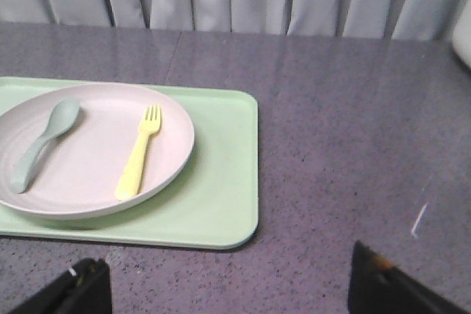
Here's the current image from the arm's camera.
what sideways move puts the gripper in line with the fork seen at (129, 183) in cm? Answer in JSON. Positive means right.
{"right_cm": -9.6}
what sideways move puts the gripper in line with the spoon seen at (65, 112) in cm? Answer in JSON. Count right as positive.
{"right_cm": -19.6}
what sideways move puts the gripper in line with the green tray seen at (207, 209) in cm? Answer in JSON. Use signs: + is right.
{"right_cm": -1.7}
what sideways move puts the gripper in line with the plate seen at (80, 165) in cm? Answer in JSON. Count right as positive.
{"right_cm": -15.6}
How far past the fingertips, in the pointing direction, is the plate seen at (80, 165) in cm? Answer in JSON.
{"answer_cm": 29.7}
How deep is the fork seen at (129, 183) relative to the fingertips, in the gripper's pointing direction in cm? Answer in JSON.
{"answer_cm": 26.3}
